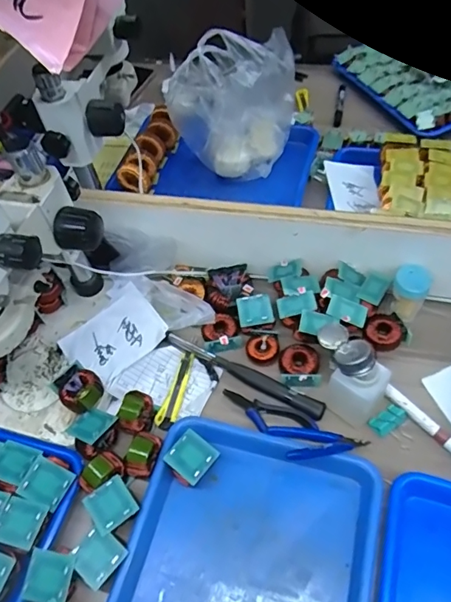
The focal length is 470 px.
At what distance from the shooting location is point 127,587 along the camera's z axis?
0.479 metres

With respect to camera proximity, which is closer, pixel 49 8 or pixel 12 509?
pixel 49 8

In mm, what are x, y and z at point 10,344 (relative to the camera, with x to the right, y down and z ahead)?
(-222, 45, 481)

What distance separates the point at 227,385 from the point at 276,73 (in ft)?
1.688

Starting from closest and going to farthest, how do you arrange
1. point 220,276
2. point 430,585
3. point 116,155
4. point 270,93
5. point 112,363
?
point 430,585 → point 112,363 → point 220,276 → point 270,93 → point 116,155

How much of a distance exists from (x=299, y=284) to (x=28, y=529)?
0.434 meters

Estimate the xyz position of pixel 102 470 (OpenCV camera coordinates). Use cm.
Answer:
(-13.7, 18.9, 51.9)

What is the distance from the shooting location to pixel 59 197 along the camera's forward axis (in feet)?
1.789

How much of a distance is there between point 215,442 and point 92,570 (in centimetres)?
18.1

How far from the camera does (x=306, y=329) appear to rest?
23.59 inches

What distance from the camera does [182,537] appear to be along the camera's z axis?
0.510 m

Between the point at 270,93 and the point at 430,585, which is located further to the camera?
the point at 270,93

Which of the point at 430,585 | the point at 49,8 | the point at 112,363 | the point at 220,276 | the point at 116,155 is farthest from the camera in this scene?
the point at 116,155

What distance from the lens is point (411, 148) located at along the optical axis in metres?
0.791

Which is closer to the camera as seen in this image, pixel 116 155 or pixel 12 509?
pixel 12 509

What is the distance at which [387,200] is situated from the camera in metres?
0.731

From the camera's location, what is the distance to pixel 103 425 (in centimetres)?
54.4

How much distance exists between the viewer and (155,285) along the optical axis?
673mm

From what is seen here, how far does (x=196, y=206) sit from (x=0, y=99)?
513 mm

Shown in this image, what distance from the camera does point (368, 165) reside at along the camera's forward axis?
0.841m

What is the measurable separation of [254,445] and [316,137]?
0.563 metres

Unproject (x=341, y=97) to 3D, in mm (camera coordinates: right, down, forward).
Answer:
(246, -430, 983)

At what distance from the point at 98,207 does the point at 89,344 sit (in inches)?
7.73
